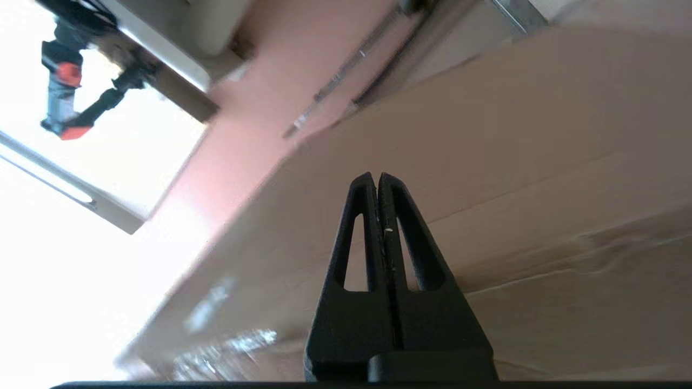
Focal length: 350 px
Is the surface at (286, 142) nearer the camera than the surface at (137, 28) is? Return a boolean.
false

Which has more distance from the camera: the surface at (207, 75) or the surface at (500, 29)?
the surface at (500, 29)

Estimate how far the surface at (286, 142) lies from the surface at (137, 28) in the physical scene.
roughly 84.7 centimeters

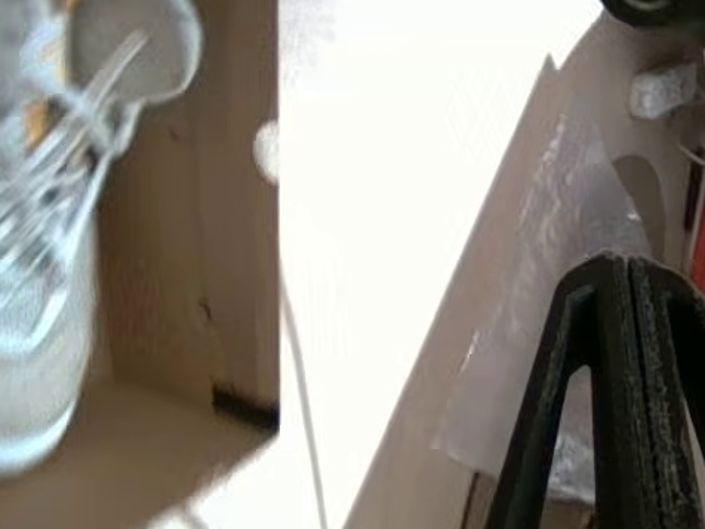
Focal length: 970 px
Is the surface at (258, 360) nearer the camera than the surface at (296, 513) is? Return a boolean.
true

Which has more distance from the camera: the surface at (508, 249) or the surface at (209, 292)?
the surface at (508, 249)

Estimate how far the surface at (508, 249) lies from the surface at (387, 377) in the physical scene.
roughly 15.7 centimeters

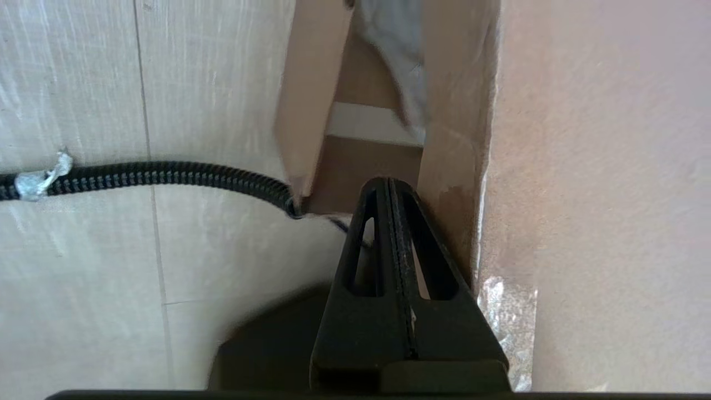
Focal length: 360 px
Is the surface at (86, 154) nearer the camera than the surface at (20, 344) is? Return a boolean.
true

Which has more distance from the camera: the surface at (20, 139) or the surface at (121, 245)?
the surface at (121, 245)

Estimate how far the surface at (105, 145) lies from the surface at (86, 154) in the physical scene.
roughly 1.8 centimeters

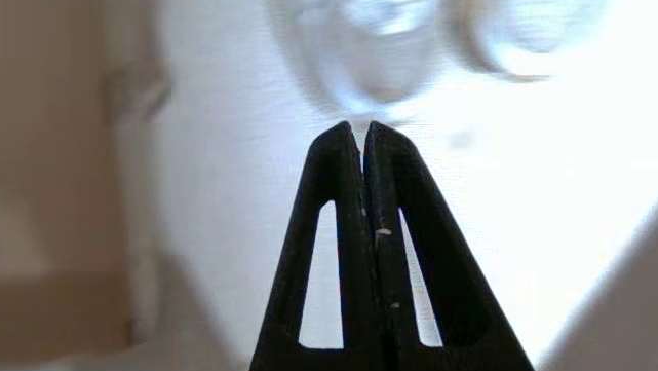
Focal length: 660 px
Estimate how far the surface at (175, 232) lies from the surface at (268, 107) in the physical scene.
roughly 12.1 centimeters

